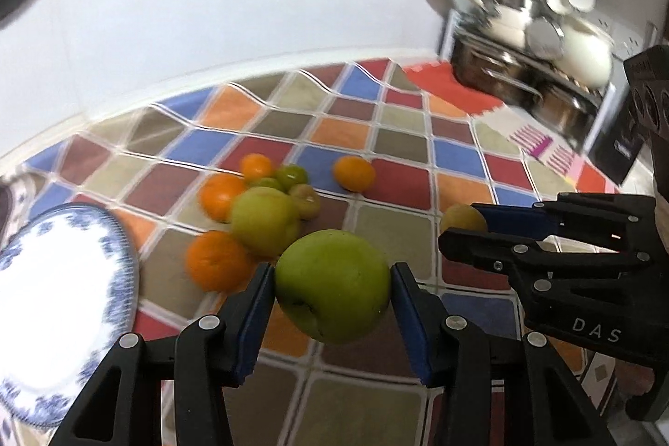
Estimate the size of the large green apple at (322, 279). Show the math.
Physical span: about 4.6 cm
Endpoints: (282, 255), (382, 315)
Apparent span = sqrt((382 - 282)^2 + (315 - 255)^2) = 117 px
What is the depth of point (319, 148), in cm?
31.9
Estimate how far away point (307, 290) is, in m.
0.099
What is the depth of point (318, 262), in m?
0.103
